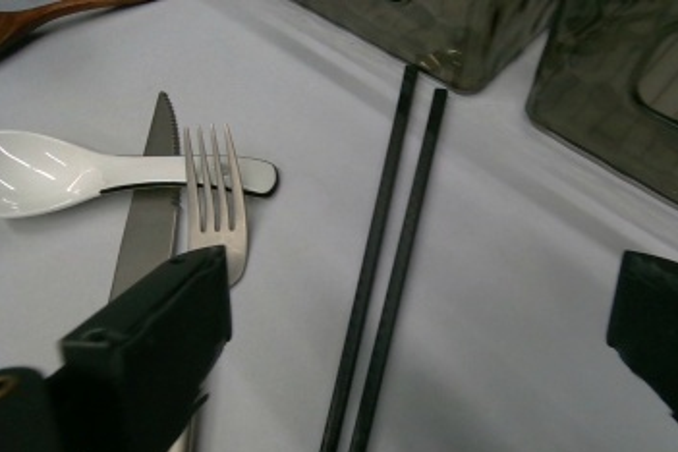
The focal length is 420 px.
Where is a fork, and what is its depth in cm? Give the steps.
Position in the image: (215, 205)
Edge pixels: (188, 206), (244, 203)
Span in pixels = √((244 − 188)² + (206 − 203)²) = 56 px
Physical span ≈ 2.2 cm
Depth = focal length × physical span / span in pixels = 420 × 2.2 / 56 = 16.5 cm
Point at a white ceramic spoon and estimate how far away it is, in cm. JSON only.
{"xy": [33, 174], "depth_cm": 17.1}
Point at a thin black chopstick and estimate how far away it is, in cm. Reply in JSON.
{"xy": [377, 362], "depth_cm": 13.4}
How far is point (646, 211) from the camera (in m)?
0.153
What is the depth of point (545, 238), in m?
0.151
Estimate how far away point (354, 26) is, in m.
0.205
